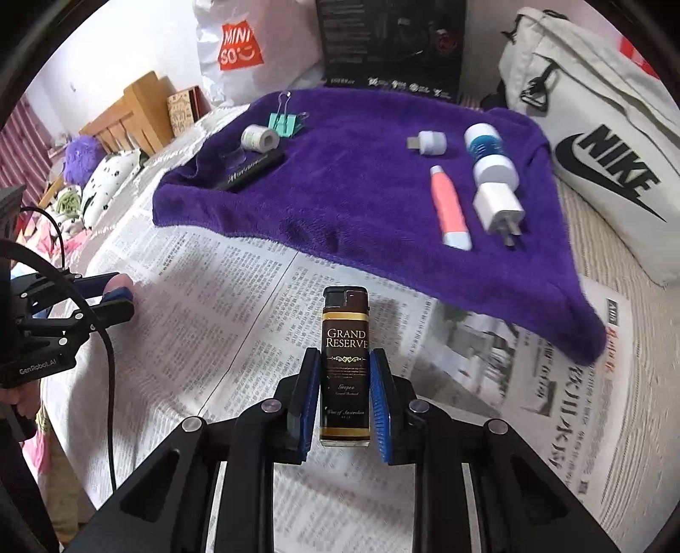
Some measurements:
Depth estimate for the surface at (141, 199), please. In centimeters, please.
Its depth is about 24.9 centimetres.
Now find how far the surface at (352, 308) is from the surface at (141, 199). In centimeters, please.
My estimate is 32.2 centimetres.
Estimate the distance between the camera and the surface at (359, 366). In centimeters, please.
Maybe 11.6 centimetres.
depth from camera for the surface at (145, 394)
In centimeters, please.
About 13.1 centimetres.
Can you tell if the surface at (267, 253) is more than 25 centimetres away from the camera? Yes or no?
No.
